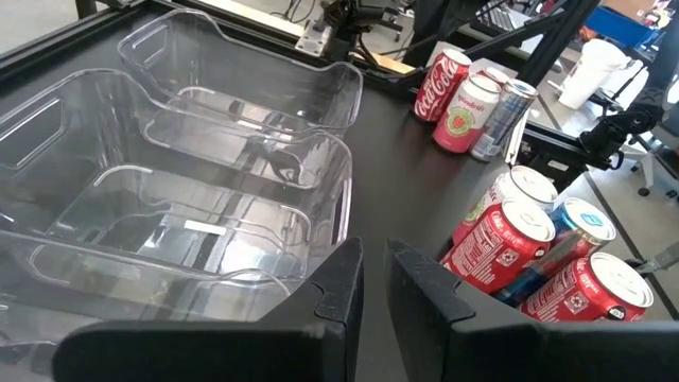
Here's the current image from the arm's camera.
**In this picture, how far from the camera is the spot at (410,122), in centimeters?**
65.6 centimeters

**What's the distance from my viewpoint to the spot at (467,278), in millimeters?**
359 millimeters

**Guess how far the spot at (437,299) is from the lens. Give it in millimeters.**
66 millimeters

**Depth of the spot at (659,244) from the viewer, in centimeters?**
232.1 centimeters

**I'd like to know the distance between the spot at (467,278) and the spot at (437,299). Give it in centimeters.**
32.2 centimeters

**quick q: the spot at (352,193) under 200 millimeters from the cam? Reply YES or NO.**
NO

